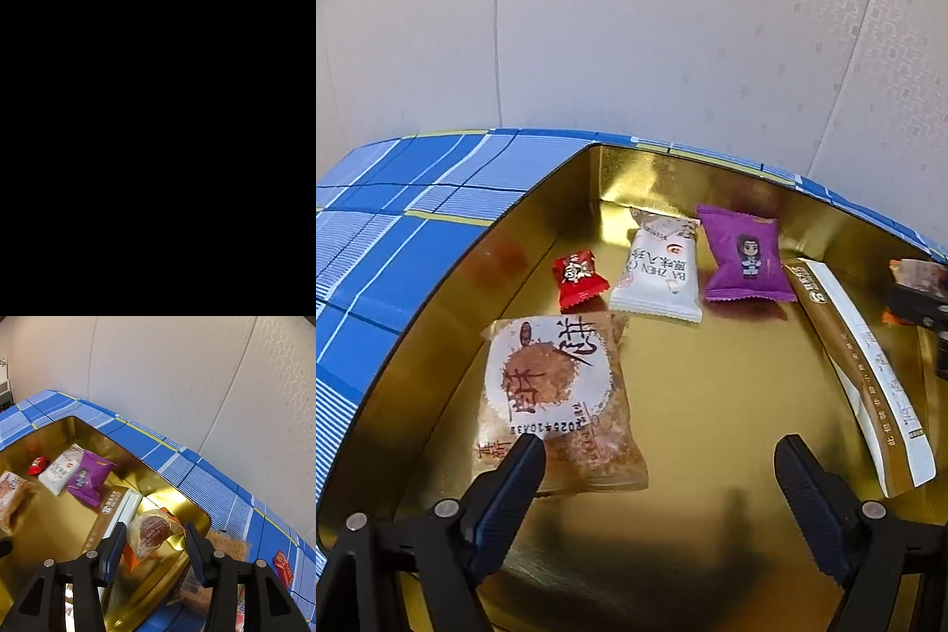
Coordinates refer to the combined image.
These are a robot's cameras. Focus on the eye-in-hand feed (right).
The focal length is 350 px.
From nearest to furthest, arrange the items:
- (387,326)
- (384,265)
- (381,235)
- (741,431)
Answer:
(741,431), (387,326), (384,265), (381,235)

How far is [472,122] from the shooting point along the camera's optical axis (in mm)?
383

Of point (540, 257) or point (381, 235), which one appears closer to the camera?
point (540, 257)

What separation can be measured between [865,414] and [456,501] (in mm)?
178

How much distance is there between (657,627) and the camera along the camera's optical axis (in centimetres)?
9.4

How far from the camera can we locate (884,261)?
0.206 meters

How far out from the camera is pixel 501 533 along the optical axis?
2.78 inches

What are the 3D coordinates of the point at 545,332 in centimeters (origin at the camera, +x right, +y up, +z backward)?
(-3.9, -0.7, -15.1)

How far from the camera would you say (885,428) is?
0.423 feet

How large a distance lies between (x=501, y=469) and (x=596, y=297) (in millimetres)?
124

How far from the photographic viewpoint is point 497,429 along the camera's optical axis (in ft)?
0.417

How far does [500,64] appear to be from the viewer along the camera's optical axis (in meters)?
0.316

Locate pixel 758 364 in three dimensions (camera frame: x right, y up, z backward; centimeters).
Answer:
(6.8, -2.6, -17.7)

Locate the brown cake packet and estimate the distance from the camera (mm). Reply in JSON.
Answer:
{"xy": [555, 400], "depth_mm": 134}

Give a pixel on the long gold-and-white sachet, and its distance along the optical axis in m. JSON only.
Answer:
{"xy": [859, 365], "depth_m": 0.155}

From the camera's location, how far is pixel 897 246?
19.2 cm

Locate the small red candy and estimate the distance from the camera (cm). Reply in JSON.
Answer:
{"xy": [579, 280], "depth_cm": 18.8}

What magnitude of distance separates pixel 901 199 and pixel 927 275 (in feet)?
0.840

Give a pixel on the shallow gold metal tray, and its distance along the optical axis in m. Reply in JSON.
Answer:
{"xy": [718, 400], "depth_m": 0.163}

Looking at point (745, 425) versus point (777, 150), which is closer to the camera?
point (745, 425)

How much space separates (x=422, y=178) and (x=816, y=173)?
440mm
